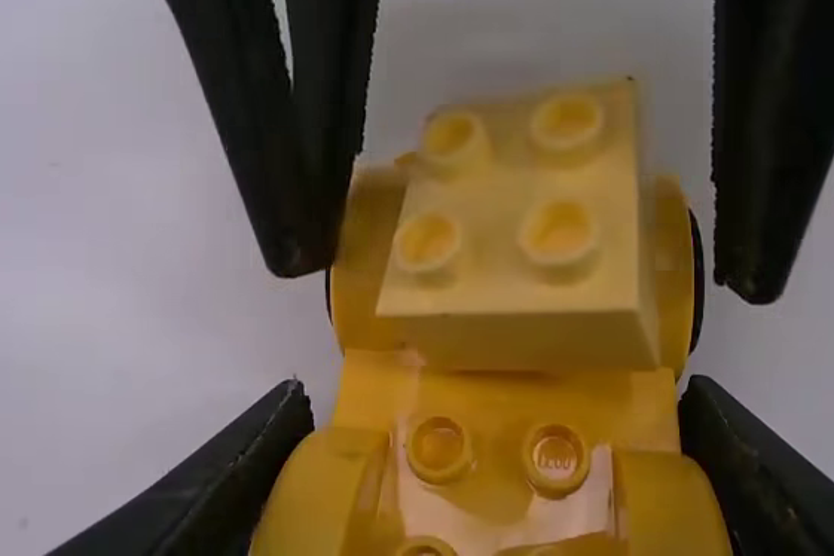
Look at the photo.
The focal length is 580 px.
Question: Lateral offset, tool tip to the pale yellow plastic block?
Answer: I'd say 0.2 cm right.

